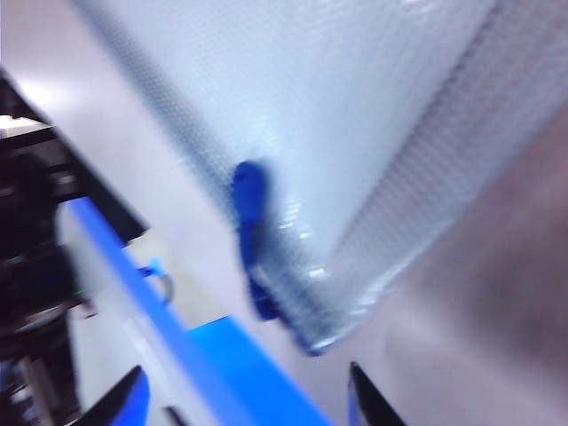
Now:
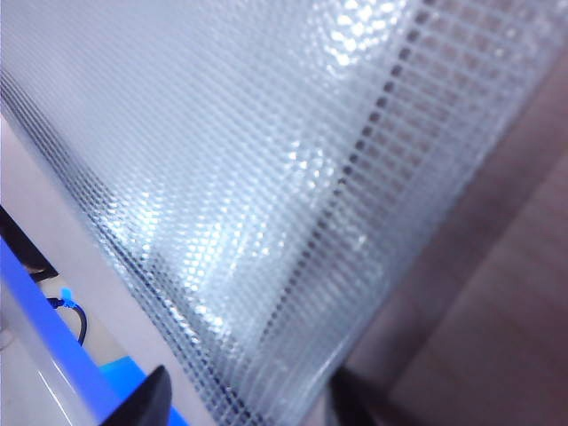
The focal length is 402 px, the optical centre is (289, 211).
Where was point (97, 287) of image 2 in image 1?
[208, 260]
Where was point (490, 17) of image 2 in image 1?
out of view
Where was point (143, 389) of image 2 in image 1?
on the gripper
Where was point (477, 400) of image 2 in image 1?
out of view
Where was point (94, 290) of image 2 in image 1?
[204, 262]
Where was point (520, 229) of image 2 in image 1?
out of view
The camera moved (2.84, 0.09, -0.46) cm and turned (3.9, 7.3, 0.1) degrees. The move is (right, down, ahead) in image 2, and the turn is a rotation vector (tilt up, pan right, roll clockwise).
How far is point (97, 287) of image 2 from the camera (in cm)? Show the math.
In image 1: (208, 260)
Lens distortion: small
Without the rotation = (208, 260) rotated by (-3.9, -7.3, -0.1) degrees = (152, 291)
Parallax in x = 152 - 97 = 55 px
Pixels from centre = 152 - 289 = -137 px
Depth = (focal length * move right - pixels from centre * move ahead) / parallax = (402 * 2.84 - (-137) * (-0.46)) / 55 = (1141.68 - 63.02) / 55 = 1078.66 / 55 = 19.6 cm
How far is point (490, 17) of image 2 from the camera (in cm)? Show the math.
In image 1: out of view, so can't triangulate
Estimated depth ≈ 6.6 cm
